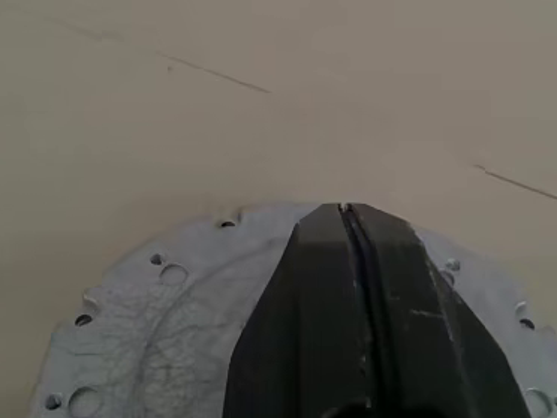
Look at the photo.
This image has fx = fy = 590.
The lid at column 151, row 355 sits 0.09 m from the camera.
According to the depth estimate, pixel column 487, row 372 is 0.06 m from the camera.
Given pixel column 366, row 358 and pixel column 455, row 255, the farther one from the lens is pixel column 455, row 255.
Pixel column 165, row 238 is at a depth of 0.12 m.
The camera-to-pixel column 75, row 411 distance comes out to 0.09 m.
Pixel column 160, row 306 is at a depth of 0.10 m.
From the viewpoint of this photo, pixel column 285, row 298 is 0.07 m away.
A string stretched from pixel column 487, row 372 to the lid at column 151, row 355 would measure 0.05 m.
